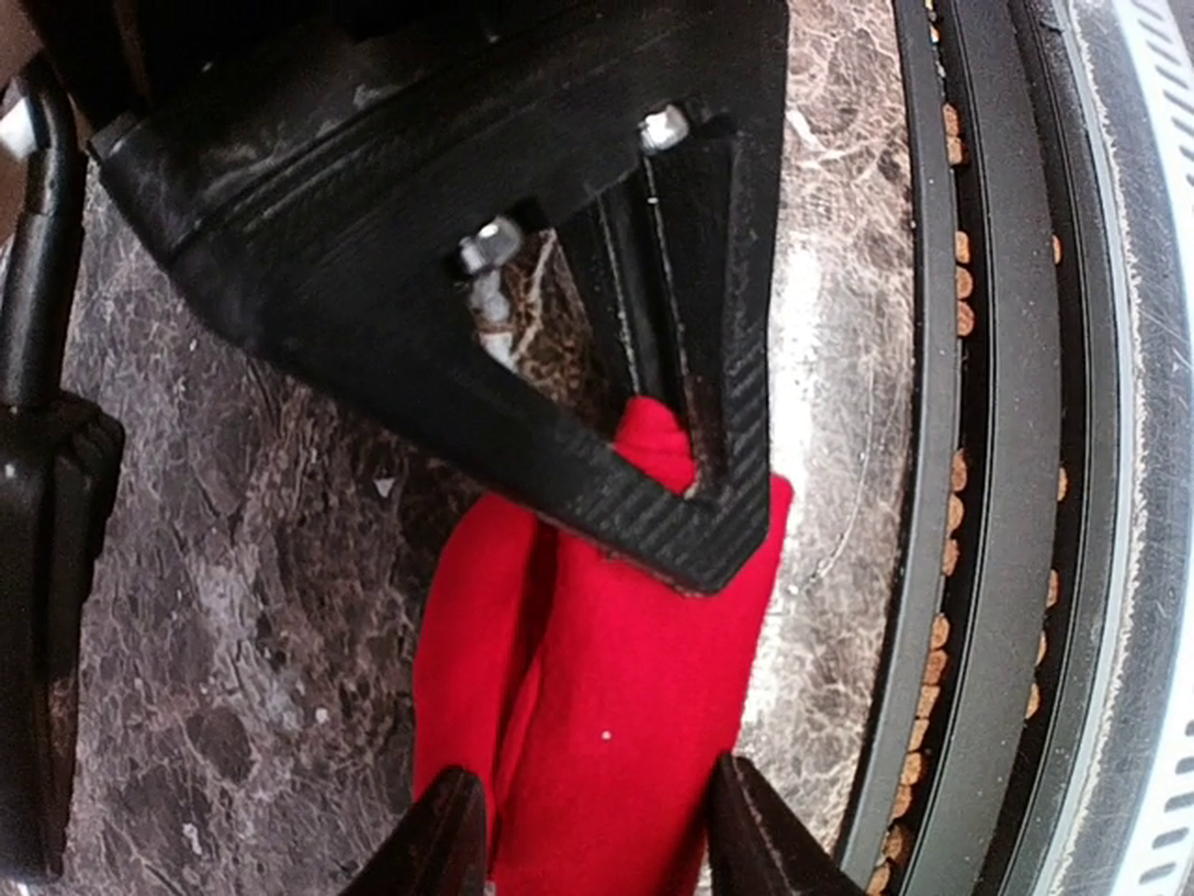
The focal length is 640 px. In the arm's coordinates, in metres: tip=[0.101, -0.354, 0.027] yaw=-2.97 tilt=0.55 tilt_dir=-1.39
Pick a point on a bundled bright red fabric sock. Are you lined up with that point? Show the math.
Bundled bright red fabric sock: pixel (579, 682)
Going straight down, the gripper lands at: (595, 784)
Gap right in the picture ≈ -0.002 m
Gap up in the picture ≈ 0.019 m
Picture right, in the arm's axes = (cos(yaw), sin(yaw)) = (cos(-2.97), sin(-2.97)) = (-0.985, -0.171)
Picture up, in the arm's axes = (-sin(yaw), cos(yaw)) = (0.171, -0.985)
Move = gap right · picture right + gap up · picture up = -0.002 · (-0.985, -0.171) + 0.019 · (0.171, -0.985) = (0.005, -0.018) m
Target = tip + move = (0.101, -0.354) + (0.005, -0.018) = (0.106, -0.372) m
Distance to move = √(0.005² + (-0.018)²) = 0.019 m
Lined up (within 0.02 m)? 0.019 < 0.02, so yes
